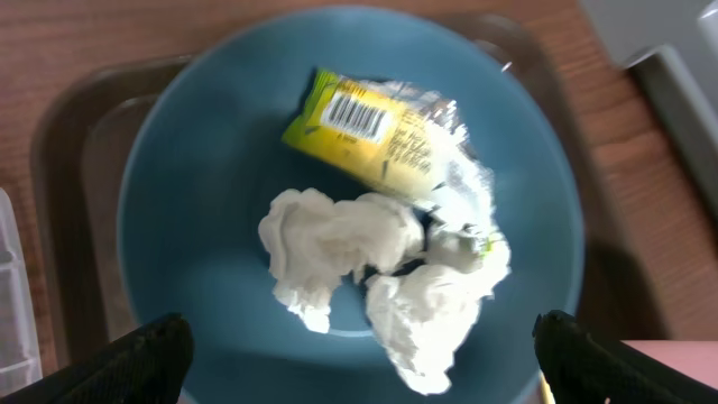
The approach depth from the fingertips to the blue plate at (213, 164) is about 9.9cm.
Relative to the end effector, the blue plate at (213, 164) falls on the left.
